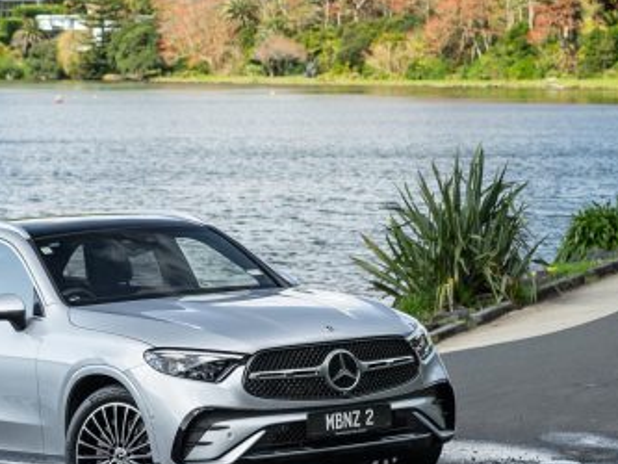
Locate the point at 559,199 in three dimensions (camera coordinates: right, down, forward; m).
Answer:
(7.18, -0.93, 60.51)

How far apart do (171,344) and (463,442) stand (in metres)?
3.26

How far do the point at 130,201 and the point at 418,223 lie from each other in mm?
42217

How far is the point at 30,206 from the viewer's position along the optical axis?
208ft

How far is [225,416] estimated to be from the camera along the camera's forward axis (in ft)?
34.7

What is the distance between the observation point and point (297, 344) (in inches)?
422

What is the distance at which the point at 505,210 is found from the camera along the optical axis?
22656 mm

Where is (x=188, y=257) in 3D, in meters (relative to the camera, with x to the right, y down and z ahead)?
(-0.72, 0.15, 12.50)

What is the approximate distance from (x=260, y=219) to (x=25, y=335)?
140 feet

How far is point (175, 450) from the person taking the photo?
10.6 m

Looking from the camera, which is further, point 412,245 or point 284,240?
point 284,240

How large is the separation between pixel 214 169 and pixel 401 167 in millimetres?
6979

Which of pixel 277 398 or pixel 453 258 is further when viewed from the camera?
pixel 453 258

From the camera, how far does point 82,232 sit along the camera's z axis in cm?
1200

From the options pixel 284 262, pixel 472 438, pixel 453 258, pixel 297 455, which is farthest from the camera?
pixel 284 262

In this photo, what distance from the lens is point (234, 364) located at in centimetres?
1062

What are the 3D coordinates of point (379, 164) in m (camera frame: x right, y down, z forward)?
(2.56, -2.46, 76.56)

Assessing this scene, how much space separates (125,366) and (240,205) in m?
48.9

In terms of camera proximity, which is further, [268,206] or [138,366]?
[268,206]

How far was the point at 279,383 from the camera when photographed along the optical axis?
10701mm

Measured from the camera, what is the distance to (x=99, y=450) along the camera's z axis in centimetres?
1099

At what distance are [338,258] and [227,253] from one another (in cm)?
3045

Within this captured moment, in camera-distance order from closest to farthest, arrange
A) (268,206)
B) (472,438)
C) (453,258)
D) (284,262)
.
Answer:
(472,438) → (453,258) → (284,262) → (268,206)
